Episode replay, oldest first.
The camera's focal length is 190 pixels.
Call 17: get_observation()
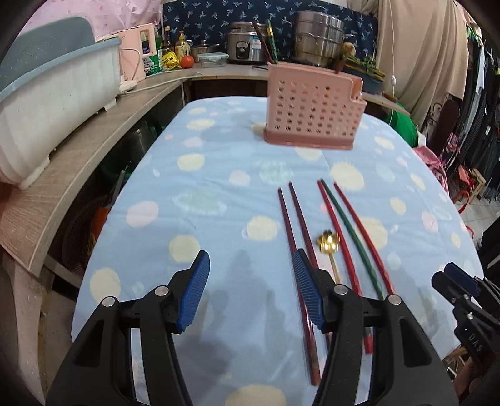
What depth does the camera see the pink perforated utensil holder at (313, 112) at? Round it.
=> 0.29m.
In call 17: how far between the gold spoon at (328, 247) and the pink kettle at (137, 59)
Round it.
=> 0.83m.
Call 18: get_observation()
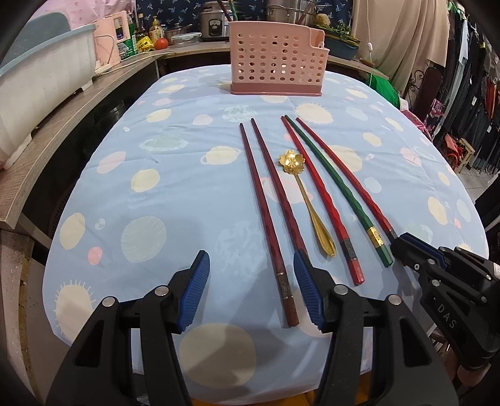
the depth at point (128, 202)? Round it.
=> 0.17m.
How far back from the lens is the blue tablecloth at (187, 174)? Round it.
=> 0.19m.
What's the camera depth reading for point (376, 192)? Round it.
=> 0.18m.
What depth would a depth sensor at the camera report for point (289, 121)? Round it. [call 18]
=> 0.26m.
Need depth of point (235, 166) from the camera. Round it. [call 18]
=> 0.20m.
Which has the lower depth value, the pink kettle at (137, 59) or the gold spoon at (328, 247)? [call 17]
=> The gold spoon.
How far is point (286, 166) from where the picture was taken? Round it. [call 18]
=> 0.20m.
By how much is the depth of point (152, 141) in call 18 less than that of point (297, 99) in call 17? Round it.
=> 0.05m.
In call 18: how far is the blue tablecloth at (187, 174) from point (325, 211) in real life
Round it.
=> 0.14m.
